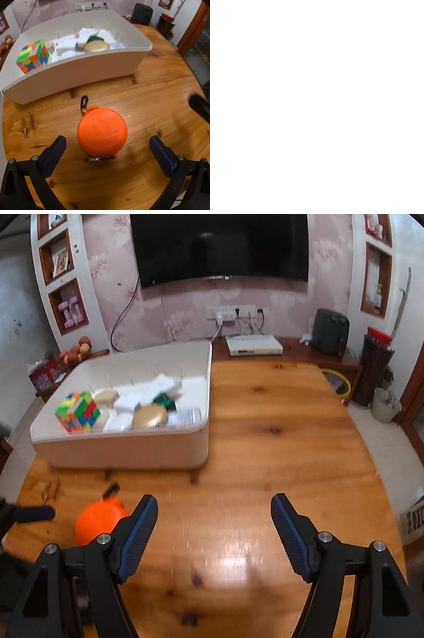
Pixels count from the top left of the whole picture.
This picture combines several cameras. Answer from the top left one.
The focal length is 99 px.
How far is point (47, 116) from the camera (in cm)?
17.3
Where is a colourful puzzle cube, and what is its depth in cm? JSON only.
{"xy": [33, 56], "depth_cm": 12.4}
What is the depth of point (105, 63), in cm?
14.7
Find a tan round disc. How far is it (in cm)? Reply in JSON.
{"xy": [96, 47], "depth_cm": 17.2}
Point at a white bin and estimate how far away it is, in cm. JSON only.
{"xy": [74, 77], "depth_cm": 15.8}
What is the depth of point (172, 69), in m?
0.245
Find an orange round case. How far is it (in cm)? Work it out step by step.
Pixel: (102, 130)
Edges: (77, 127), (127, 133)
Size in the image = √((127 - 77)² + (133 - 127)²) = 50 px
Actual size ≈ 7.1 cm
Depth = focal length × actual size / size in the image = 99 × 7.1 / 50 = 14.1 cm
